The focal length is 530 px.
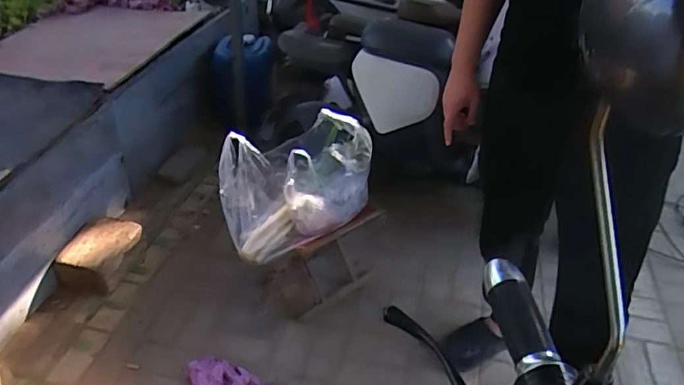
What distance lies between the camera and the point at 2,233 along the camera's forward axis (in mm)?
1422

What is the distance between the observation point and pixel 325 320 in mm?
1659

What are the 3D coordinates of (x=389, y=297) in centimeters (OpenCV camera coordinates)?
(15.4, 33.9, 170.3)

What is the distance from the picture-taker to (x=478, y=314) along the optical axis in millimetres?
1659

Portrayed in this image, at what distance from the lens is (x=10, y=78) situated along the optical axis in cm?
174.2

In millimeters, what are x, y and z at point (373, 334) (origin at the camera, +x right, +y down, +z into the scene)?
(98, 443, 1646)

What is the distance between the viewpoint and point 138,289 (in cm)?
169.8

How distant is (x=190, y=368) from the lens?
4.786 feet

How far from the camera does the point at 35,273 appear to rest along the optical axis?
1586mm

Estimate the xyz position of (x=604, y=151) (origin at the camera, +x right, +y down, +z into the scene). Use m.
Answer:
(0.162, -0.025, 0.326)

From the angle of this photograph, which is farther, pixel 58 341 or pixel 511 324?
pixel 58 341

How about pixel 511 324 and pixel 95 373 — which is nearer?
pixel 511 324

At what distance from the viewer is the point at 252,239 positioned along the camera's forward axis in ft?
4.865

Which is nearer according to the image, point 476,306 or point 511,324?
point 511,324

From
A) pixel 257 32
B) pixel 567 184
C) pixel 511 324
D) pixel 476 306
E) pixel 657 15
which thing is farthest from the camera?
pixel 257 32

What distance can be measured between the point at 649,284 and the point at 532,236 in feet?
2.068

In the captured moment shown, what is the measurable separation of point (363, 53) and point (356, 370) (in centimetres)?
105.2

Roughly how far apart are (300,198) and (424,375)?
0.635 m

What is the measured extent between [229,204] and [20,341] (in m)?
0.746

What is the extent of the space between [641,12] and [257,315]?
148.6 cm

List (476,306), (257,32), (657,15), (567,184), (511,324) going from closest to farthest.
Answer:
(657,15) → (511,324) → (567,184) → (476,306) → (257,32)

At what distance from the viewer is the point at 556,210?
1552 mm

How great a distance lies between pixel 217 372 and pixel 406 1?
1665mm
